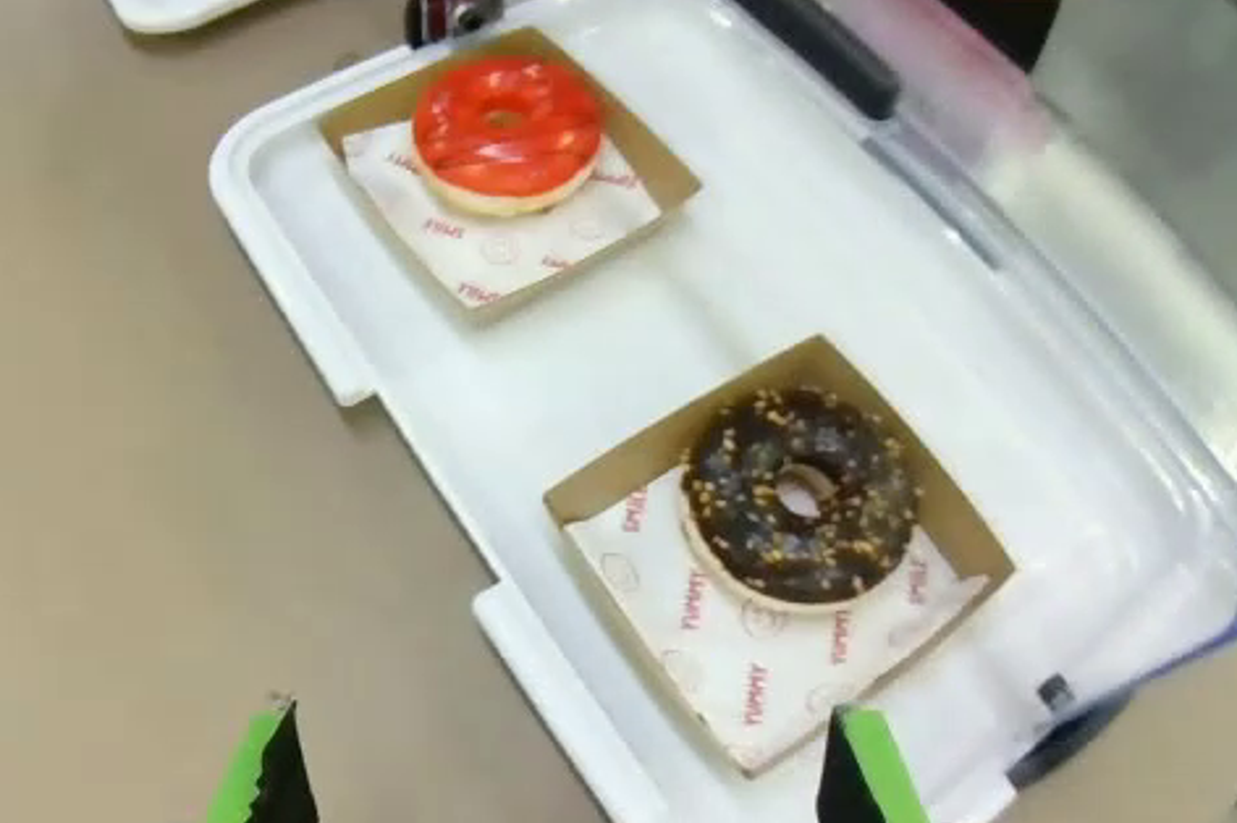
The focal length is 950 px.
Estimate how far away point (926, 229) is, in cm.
45.0
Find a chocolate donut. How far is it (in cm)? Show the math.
Pixel: (790, 559)
Edges: (693, 446), (902, 550)
Size in pixels = sqrt((902 - 693)^2 + (550 - 446)^2) = 233 px
Physical size: about 9.0 cm
Depth = focal length * physical size / size in pixels = 950 * 9.0 / 233 = 36.7 cm
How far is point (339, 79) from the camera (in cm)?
45.3
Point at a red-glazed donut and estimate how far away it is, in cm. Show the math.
Pixel: (504, 127)
Edges: (415, 136), (601, 136)
Size in pixels = 601 - 415 = 186 px
Physical size: about 8.8 cm
Depth = focal length * physical size / size in pixels = 950 * 8.8 / 186 = 44.9 cm
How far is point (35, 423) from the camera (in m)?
0.400
